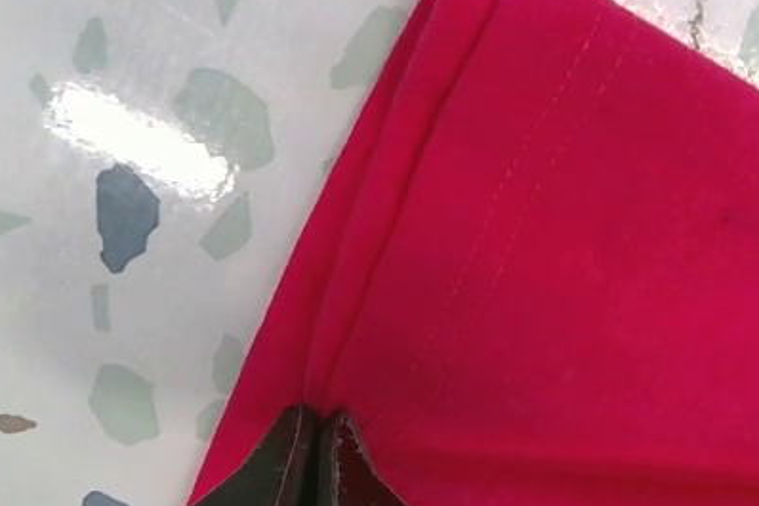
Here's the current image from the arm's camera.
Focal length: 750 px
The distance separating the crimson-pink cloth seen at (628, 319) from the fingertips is 0.064 m.
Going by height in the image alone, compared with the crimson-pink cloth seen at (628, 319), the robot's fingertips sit lower.
